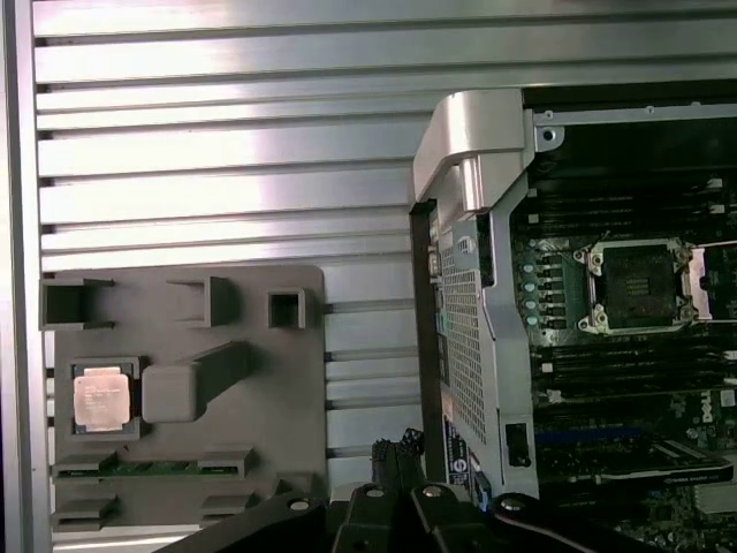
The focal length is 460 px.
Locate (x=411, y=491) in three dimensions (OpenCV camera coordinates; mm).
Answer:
(12, 54, 117)

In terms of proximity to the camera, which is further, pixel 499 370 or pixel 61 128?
pixel 61 128

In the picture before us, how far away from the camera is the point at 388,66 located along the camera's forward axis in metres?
0.385

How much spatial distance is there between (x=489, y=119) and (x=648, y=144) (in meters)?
0.122

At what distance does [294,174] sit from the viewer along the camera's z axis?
0.382 meters

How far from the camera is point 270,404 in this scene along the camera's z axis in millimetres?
371

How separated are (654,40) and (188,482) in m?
0.540

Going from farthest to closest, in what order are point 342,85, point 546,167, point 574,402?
point 342,85
point 574,402
point 546,167

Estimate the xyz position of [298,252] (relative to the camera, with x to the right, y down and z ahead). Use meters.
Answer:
(-0.057, -0.025, 0.381)

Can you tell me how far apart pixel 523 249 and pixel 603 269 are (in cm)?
6.6

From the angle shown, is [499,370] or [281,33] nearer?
[499,370]

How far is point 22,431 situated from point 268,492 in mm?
211

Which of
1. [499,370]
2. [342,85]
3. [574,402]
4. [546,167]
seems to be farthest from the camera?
[342,85]

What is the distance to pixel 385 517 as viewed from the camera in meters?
0.097

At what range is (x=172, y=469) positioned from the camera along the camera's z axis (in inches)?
13.85

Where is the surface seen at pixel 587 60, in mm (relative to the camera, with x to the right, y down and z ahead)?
(189, -191, 388)

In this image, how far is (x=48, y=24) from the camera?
0.384m

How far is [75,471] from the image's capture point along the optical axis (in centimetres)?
34.2

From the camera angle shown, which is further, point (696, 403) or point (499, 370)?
point (696, 403)

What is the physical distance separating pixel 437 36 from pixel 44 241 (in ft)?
1.227

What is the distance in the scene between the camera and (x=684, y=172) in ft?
1.199

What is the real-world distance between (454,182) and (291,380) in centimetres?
21.3

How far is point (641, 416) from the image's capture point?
36.3 cm
